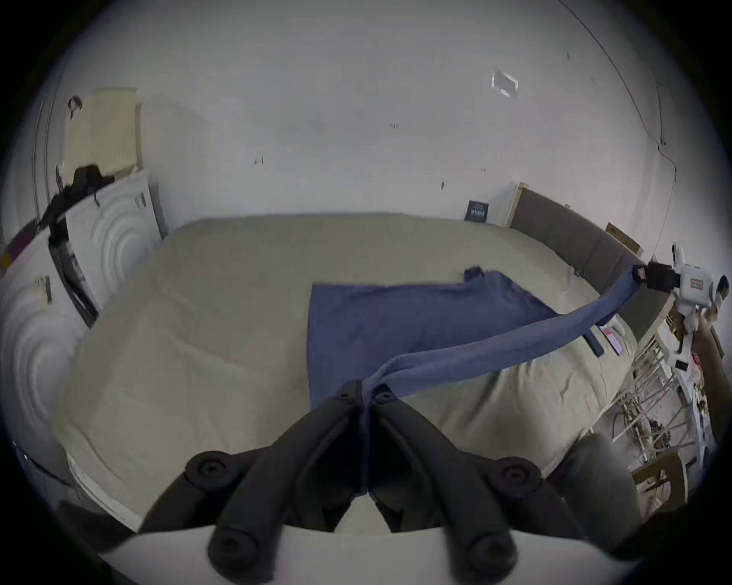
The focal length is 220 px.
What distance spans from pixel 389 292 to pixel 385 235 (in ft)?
1.25

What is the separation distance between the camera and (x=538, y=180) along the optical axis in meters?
1.16

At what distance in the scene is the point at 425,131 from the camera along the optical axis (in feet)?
2.94

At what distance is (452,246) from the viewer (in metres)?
0.82

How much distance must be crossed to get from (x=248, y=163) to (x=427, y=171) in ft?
3.07

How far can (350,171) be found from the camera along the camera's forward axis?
0.97m

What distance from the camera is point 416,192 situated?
1.11 meters

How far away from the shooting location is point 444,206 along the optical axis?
119.5cm

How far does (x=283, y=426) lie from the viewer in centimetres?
25.7

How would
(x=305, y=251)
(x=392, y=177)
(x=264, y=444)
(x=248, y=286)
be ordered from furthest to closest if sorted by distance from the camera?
(x=392, y=177) → (x=305, y=251) → (x=248, y=286) → (x=264, y=444)

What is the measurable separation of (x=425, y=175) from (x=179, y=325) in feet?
4.09

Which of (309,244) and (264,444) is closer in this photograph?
(264,444)

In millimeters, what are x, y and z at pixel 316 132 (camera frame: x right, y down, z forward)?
(-235, -755, 814)

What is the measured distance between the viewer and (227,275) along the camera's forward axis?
513 mm

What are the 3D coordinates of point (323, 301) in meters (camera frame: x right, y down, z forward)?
(-0.094, 0.017, 0.472)

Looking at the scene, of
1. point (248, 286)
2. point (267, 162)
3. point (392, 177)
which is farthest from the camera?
point (392, 177)

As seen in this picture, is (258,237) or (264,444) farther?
(258,237)

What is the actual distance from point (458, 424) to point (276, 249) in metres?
0.67

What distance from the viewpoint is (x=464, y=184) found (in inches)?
44.15

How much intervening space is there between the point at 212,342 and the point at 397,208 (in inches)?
43.31

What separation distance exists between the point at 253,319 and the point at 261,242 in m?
0.38

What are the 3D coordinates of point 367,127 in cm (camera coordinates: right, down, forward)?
(0.4, -80.0, 84.3)
